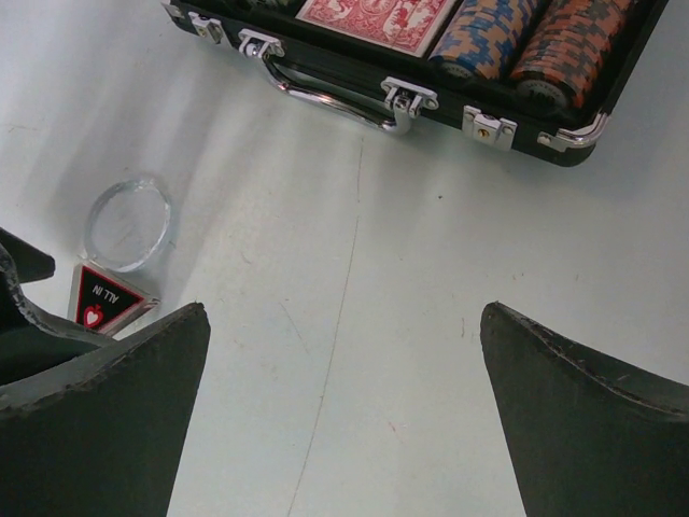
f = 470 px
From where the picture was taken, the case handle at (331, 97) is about 29 cm away.
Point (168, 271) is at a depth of 30 cm.
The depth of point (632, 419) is 7 cm.
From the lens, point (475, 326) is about 24 cm away.
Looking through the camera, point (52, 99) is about 37 cm away.
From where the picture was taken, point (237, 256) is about 29 cm away.
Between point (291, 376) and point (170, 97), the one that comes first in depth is point (291, 376).
